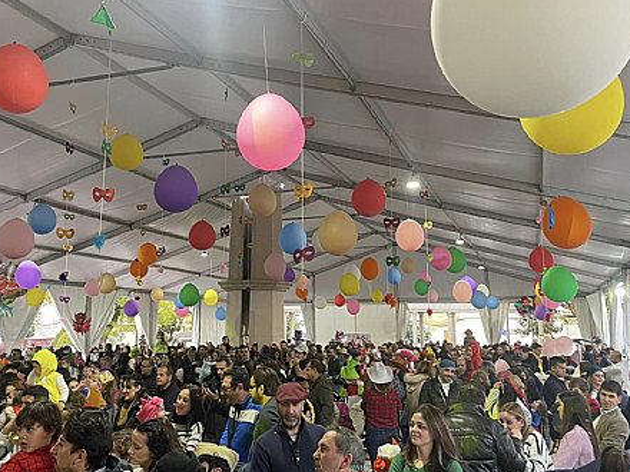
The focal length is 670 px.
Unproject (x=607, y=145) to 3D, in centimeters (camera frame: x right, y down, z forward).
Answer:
(301, -94, 703)

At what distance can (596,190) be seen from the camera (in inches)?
354

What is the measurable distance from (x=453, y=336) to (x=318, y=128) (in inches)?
630

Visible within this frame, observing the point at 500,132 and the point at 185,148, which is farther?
the point at 185,148

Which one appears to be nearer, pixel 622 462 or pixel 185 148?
pixel 622 462

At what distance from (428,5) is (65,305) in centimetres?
1738

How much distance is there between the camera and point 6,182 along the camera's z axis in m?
12.8

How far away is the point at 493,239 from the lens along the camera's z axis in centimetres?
1625

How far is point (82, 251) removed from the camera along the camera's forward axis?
1827cm

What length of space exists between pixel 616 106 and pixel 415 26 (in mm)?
2492

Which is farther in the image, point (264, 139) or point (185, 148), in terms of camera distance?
point (185, 148)

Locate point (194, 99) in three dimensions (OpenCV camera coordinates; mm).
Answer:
(-1973, -2232, 10810)

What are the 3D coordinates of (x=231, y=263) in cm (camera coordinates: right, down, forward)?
(-206, 68, 1648)

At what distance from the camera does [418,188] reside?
12.0m

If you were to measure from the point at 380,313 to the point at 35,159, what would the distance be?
15427mm

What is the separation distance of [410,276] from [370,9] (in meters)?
19.2

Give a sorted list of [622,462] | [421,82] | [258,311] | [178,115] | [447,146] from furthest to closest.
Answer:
1. [258,311]
2. [178,115]
3. [447,146]
4. [421,82]
5. [622,462]

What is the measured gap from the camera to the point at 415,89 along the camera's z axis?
719cm

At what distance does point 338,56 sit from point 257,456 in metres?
4.59

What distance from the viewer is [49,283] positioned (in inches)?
758

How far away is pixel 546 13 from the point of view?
5.39 ft

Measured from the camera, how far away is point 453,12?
1762mm

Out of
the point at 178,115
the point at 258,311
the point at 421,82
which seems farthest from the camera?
the point at 258,311
